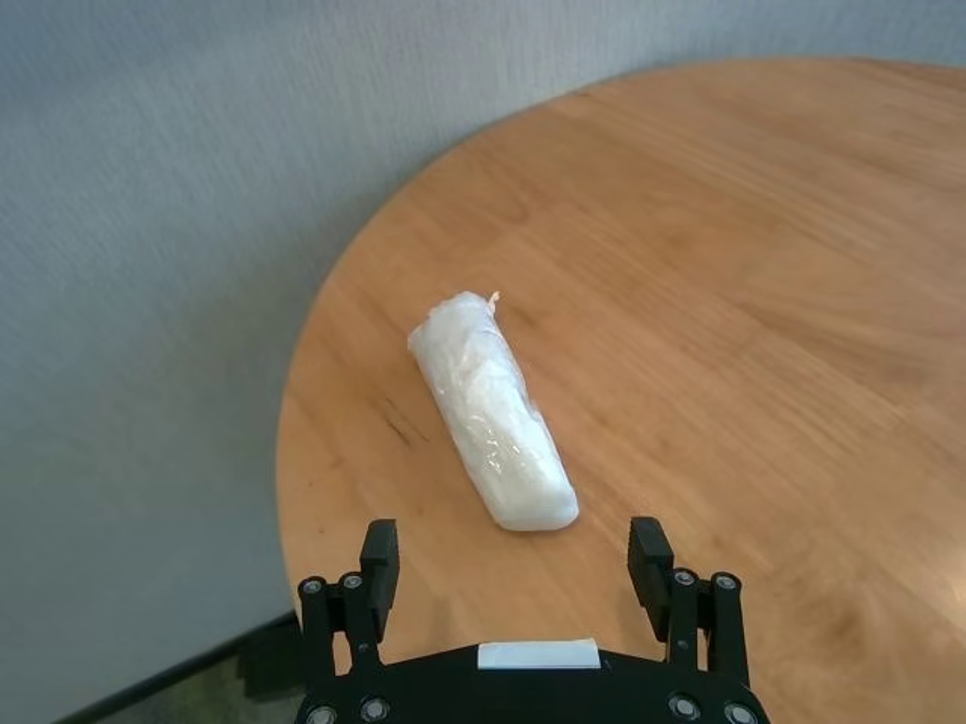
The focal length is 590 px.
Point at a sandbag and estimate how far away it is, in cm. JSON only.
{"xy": [491, 430], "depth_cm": 26.6}
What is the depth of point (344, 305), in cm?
38.3
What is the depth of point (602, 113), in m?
0.471
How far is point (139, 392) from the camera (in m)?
0.543
